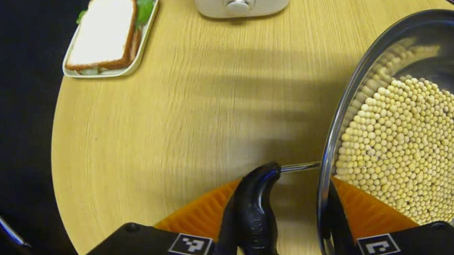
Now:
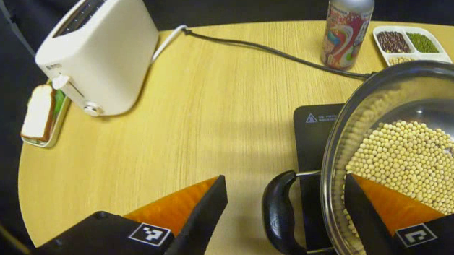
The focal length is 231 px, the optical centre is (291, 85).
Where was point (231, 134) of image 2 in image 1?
hidden
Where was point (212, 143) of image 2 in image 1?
hidden
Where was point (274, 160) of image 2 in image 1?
hidden
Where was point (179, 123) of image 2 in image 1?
[353, 28]
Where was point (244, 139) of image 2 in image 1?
hidden
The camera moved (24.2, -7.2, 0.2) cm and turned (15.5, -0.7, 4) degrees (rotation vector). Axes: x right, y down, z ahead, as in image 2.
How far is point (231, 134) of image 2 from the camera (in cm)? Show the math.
Match in image 1: hidden, so can't triangulate
Estimated depth ≈ 29.2 cm
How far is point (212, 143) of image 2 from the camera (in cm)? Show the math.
Match in image 1: hidden, so can't triangulate
Estimated depth ≈ 28.2 cm
